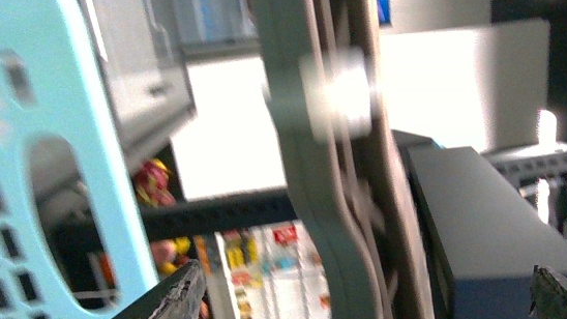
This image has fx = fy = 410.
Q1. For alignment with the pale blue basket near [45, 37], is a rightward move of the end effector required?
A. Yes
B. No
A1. B.

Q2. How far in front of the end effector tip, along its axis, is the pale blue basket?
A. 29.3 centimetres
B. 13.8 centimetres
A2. B.

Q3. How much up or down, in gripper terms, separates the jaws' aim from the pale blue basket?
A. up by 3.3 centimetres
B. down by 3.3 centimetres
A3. A.

